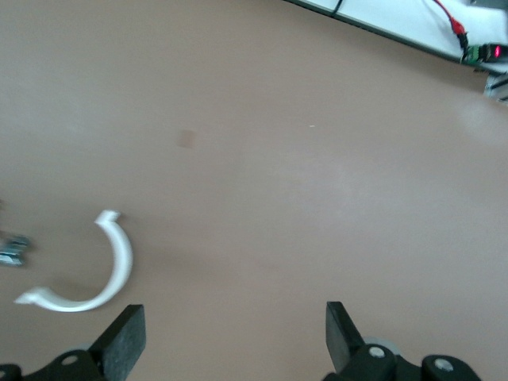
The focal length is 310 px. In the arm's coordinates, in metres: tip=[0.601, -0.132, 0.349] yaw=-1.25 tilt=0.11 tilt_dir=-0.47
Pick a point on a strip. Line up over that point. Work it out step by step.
Strip: at (123, 263)
Going straight down, the gripper lands at: (234, 229)
Offset right in the image ≈ -0.181 m
Offset up in the image ≈ -0.050 m
Image right, in the arm's axes = (cos(yaw), sin(yaw)) = (cos(-1.25), sin(-1.25)) = (0.315, -0.949)
Image up, in the arm's axes = (-sin(yaw), cos(yaw)) = (0.949, 0.315)
Move = offset right × image right + offset up × image up = -0.181 × (0.315, -0.949) + (-0.050) × (0.949, 0.315) = (-0.104, 0.156) m
Target = tip + move = (0.601, -0.132) + (-0.104, 0.156) = (0.497, 0.024) m
Length of the move = √((-0.104)² + 0.156²) = 0.187 m
Lined up before moving (within 0.02 m)? 0.187 ≥ 0.02, so no
